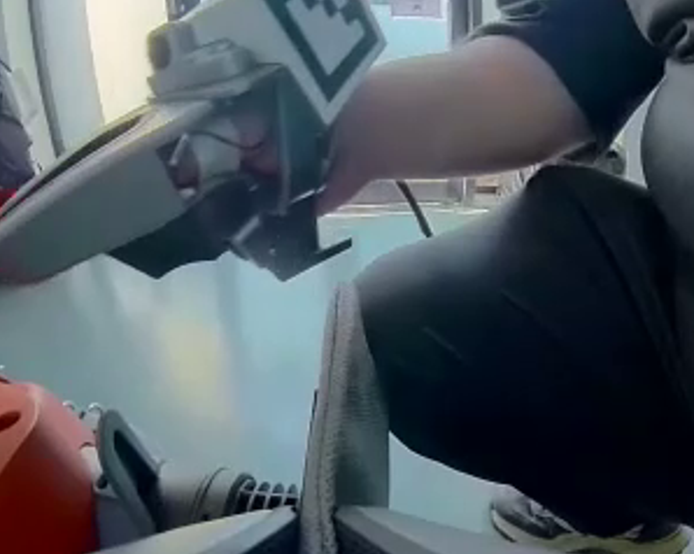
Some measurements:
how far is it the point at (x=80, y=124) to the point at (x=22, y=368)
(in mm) Roughly 1746 mm.
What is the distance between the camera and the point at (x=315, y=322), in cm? 102.3 cm or so.
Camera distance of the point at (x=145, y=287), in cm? That's 127.5 cm.
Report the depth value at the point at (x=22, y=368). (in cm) 79.1 cm, roughly.
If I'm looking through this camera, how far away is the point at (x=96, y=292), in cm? 126.1 cm, roughly.
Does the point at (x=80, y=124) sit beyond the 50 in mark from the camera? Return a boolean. true
